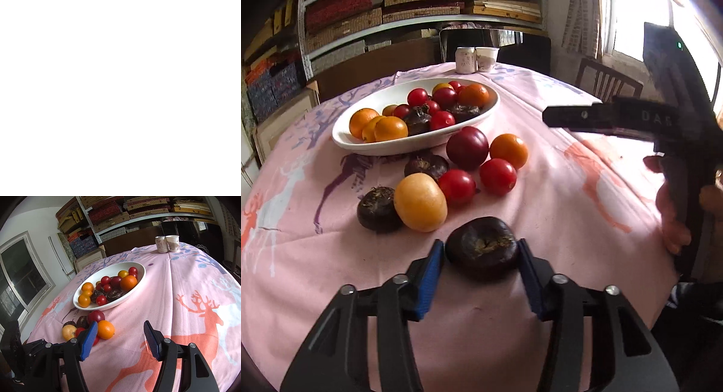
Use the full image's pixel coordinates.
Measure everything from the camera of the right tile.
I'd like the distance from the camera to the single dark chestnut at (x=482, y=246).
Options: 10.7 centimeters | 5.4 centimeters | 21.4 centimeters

10.7 centimeters

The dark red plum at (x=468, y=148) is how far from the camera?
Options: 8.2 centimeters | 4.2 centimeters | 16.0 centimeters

16.0 centimeters

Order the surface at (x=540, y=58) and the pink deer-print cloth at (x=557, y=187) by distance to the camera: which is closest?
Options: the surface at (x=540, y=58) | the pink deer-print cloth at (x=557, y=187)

the pink deer-print cloth at (x=557, y=187)

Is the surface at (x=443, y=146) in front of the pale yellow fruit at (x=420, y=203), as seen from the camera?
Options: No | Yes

No

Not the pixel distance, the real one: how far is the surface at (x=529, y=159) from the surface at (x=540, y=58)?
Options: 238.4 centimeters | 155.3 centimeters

155.3 centimeters

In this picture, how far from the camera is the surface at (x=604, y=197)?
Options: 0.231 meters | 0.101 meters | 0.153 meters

0.153 meters

